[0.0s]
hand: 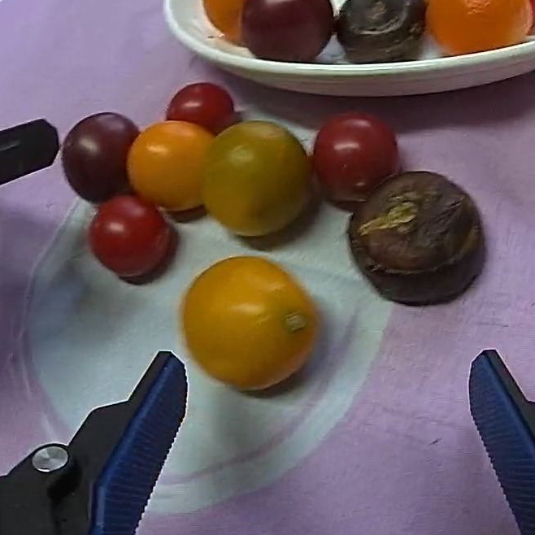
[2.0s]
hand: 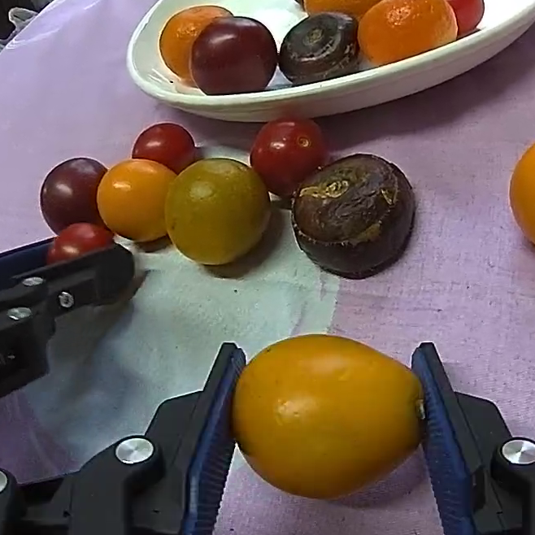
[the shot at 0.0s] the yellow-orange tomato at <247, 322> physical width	0.04 m
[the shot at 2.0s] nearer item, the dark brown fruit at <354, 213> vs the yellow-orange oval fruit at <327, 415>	the yellow-orange oval fruit
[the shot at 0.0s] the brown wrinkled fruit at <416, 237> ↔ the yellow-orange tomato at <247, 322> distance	0.05 m
